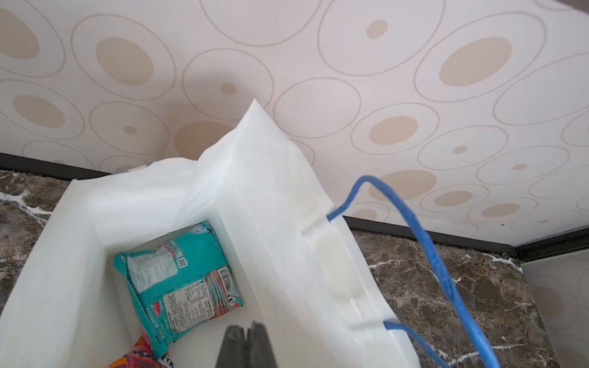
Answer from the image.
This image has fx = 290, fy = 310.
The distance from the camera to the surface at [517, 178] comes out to 52.6 centimeters.
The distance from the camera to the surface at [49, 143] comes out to 36.9 centimeters.
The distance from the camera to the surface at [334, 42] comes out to 28.4 centimeters.
